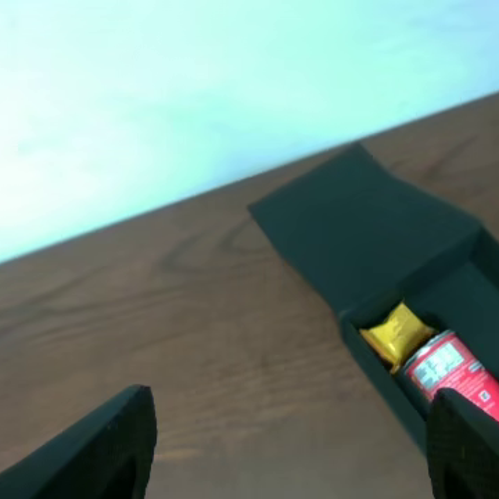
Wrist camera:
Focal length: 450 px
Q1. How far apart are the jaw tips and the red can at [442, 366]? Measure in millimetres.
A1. 398 millimetres from the fingertips.

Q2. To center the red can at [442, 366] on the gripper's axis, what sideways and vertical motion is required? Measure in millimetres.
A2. Move the gripper 157 millimetres right and 232 millimetres down.

